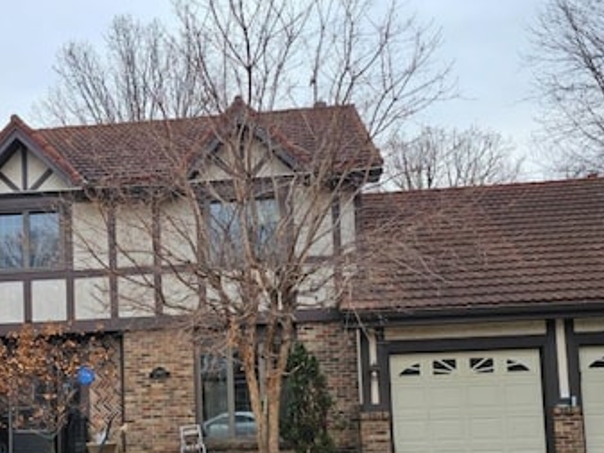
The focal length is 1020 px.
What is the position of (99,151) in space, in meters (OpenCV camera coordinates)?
(-3.24, -1.21, 16.09)

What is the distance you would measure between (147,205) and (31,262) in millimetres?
3967

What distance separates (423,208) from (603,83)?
50.5 ft

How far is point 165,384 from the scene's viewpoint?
17511 millimetres

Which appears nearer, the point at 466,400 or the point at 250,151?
the point at 250,151

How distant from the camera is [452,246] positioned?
723 inches

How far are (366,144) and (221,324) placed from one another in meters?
3.34

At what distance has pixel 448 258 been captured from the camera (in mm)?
18070

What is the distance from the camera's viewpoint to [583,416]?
55.3 ft

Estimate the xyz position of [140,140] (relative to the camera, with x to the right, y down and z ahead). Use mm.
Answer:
(-2399, -1285, 15034)

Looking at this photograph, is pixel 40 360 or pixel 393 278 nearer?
pixel 40 360

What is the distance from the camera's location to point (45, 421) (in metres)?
16.6

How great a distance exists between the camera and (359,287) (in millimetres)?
16300

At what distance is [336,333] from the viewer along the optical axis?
57.8 ft

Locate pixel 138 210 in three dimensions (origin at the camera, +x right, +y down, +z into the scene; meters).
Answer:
(-2.48, -0.25, 15.32)

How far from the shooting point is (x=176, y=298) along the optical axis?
1719 cm

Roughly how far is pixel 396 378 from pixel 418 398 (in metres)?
0.47

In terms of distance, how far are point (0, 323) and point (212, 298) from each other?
471 centimetres

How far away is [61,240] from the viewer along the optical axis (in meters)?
17.9

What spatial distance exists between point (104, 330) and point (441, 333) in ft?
19.0
